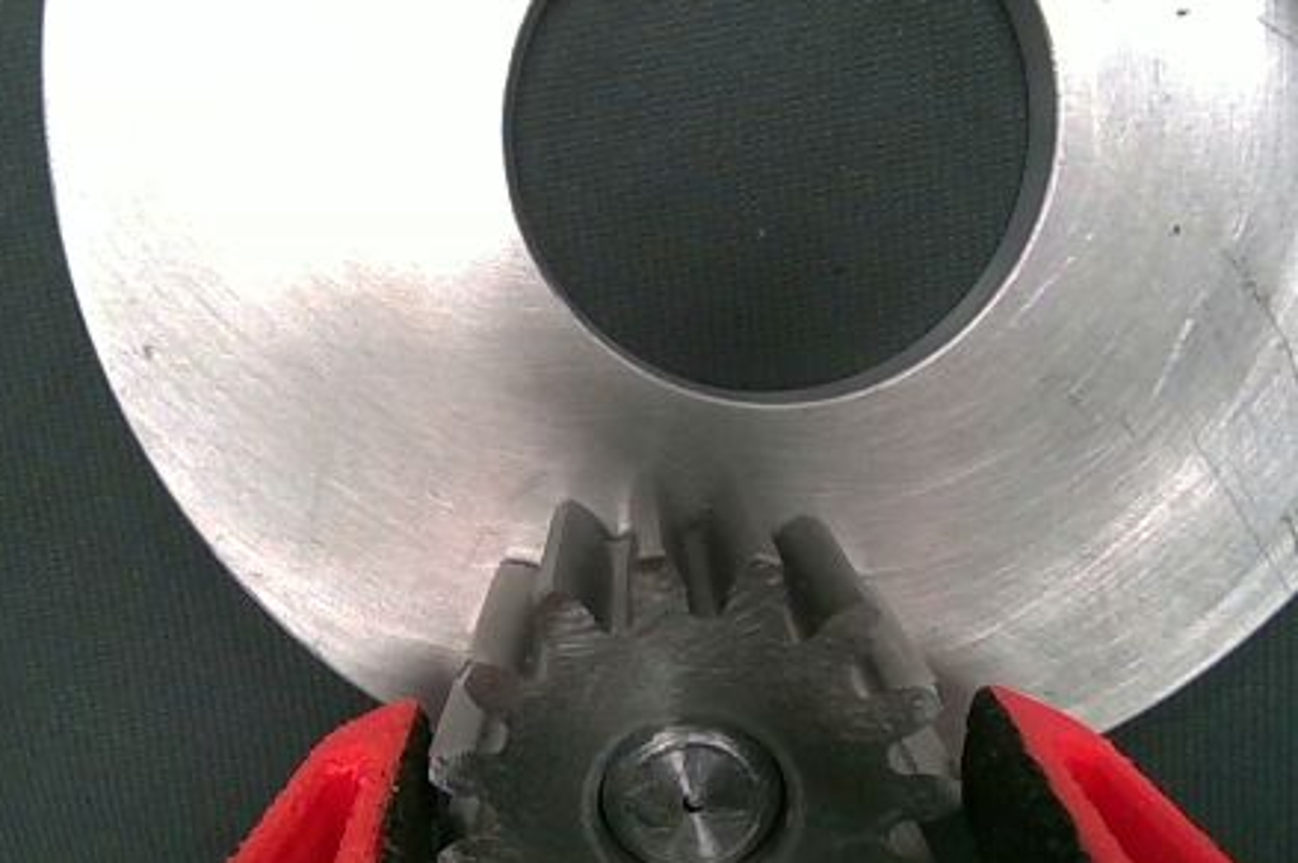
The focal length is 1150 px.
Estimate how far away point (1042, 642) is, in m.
0.12
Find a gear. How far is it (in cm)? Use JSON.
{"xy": [690, 808], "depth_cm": 8.7}
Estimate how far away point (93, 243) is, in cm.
10.9
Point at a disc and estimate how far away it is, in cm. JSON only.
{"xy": [300, 421], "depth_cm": 11.2}
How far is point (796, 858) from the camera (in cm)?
8.8
